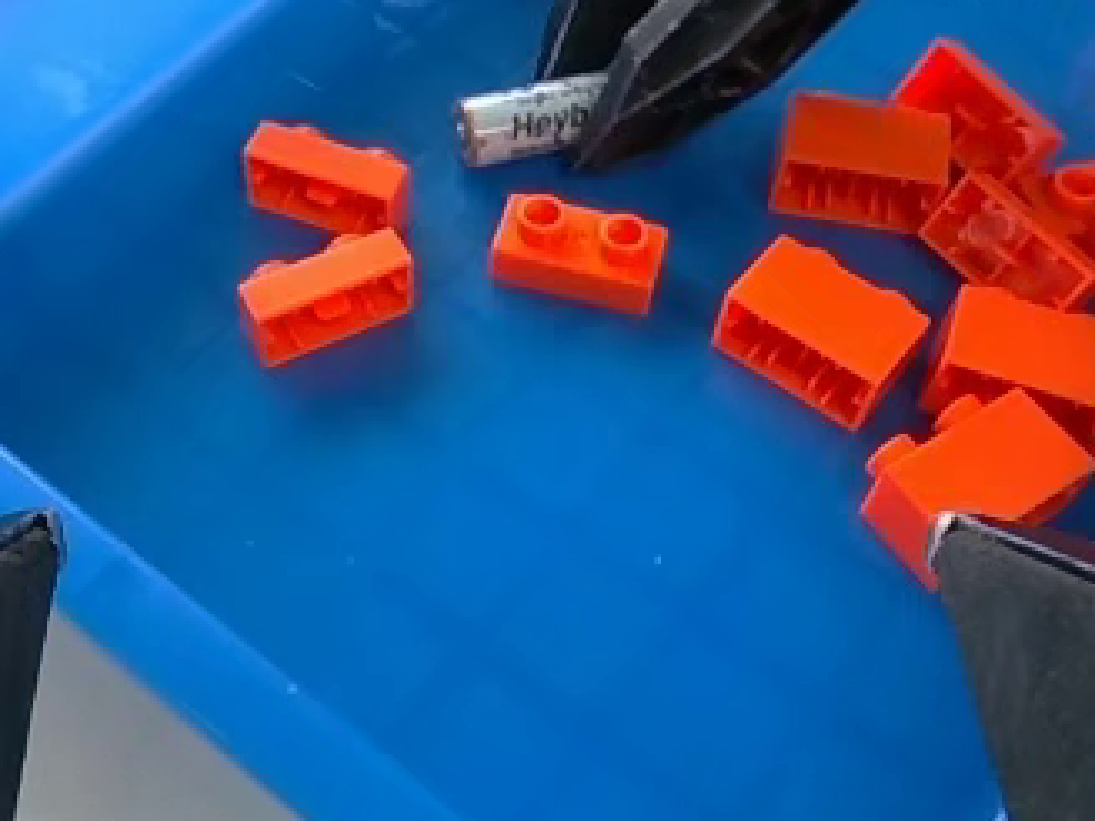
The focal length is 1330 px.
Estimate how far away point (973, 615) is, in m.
0.10
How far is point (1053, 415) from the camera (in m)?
0.21
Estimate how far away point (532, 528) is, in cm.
21.5
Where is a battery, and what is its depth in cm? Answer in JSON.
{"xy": [522, 118], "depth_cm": 24.7}
